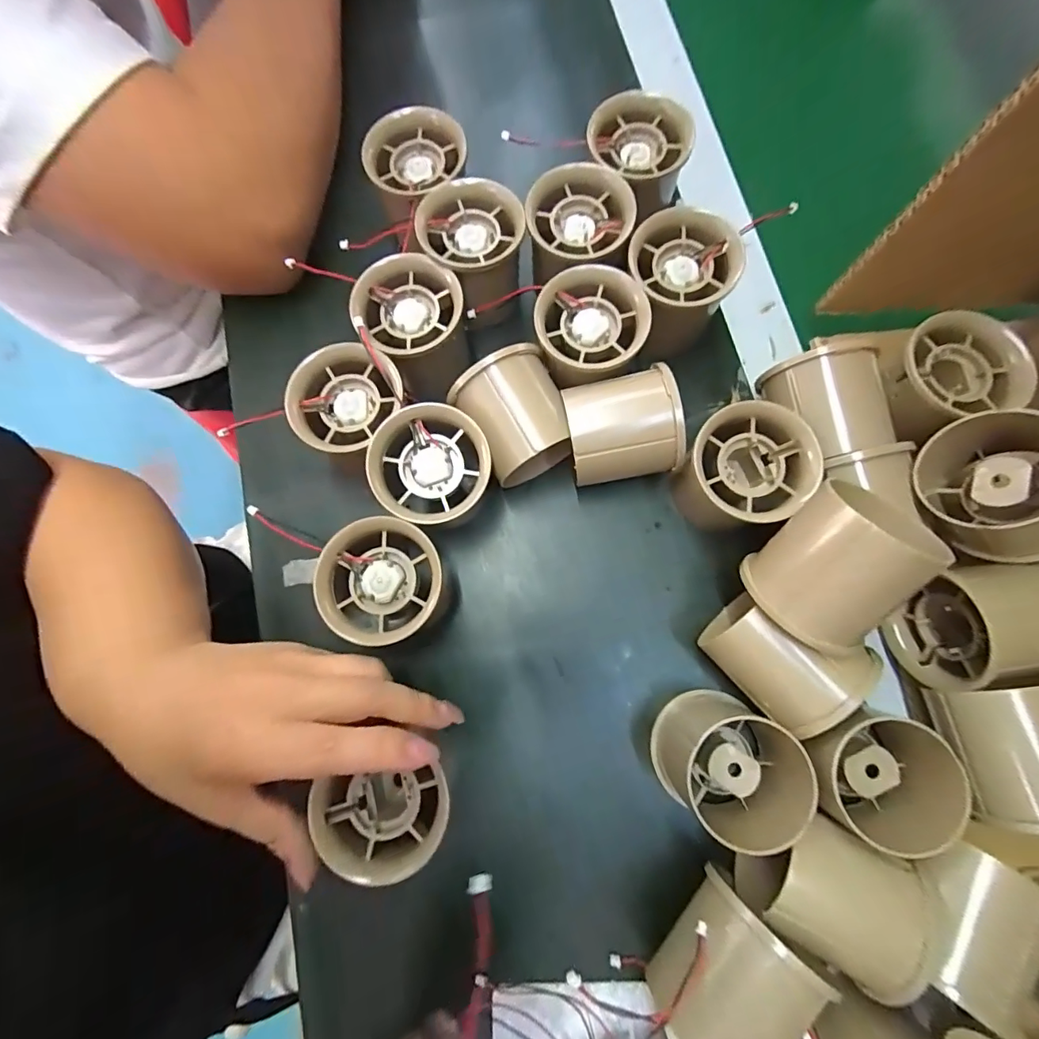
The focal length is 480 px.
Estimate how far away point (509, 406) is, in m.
0.224
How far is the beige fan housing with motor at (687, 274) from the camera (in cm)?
26.1
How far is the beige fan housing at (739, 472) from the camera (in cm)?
24.0
